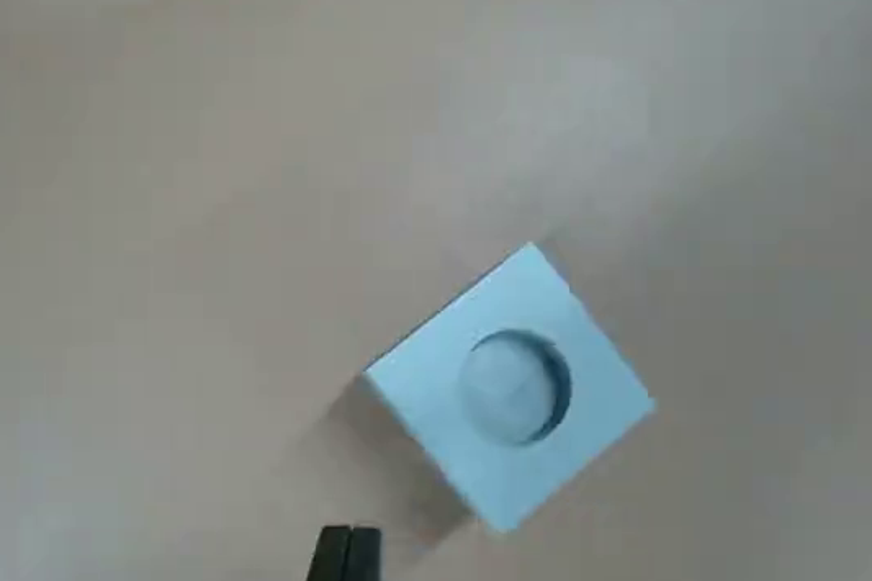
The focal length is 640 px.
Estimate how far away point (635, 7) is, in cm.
36.5
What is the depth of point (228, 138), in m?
0.349
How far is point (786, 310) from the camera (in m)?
0.368
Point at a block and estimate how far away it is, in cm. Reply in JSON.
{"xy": [507, 406], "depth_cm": 28.5}
